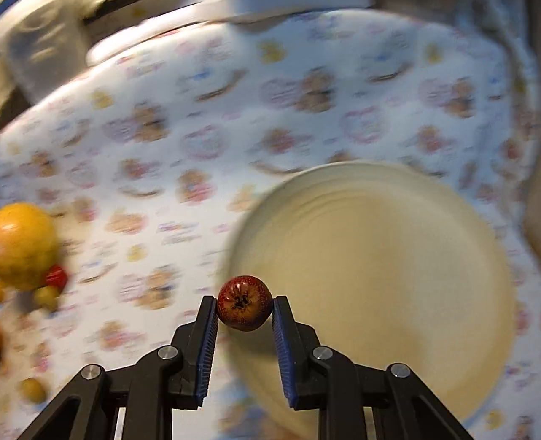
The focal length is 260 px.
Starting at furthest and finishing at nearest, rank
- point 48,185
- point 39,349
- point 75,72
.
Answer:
1. point 48,185
2. point 75,72
3. point 39,349

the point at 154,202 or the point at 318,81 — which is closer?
the point at 318,81

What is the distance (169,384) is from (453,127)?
0.838 feet

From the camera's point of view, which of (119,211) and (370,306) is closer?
(370,306)

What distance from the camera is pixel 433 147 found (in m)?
0.18

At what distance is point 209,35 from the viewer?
0.14 meters

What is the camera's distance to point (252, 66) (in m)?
0.16

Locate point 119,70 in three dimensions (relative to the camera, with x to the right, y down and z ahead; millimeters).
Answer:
(-107, -114, 144)

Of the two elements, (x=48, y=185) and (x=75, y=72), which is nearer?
(x=75, y=72)

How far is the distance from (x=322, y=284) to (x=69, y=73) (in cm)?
27.8

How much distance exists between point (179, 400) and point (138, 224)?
20.0 centimetres

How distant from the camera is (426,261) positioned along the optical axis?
155 mm

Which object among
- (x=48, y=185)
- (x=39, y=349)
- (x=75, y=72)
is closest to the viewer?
(x=39, y=349)

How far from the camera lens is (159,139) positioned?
0.19 metres

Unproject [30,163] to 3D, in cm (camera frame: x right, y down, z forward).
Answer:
(-24.7, -6.6, 17.8)

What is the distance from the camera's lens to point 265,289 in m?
0.11

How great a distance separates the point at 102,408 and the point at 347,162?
0.704 feet

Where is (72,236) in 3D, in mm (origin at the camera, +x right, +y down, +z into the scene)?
(-219, 15, 227)

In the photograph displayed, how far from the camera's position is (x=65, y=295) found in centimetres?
17.5

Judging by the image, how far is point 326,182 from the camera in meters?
0.20

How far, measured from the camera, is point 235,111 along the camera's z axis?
0.18 m

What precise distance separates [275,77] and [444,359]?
22.1 cm

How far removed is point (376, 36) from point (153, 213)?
0.24m
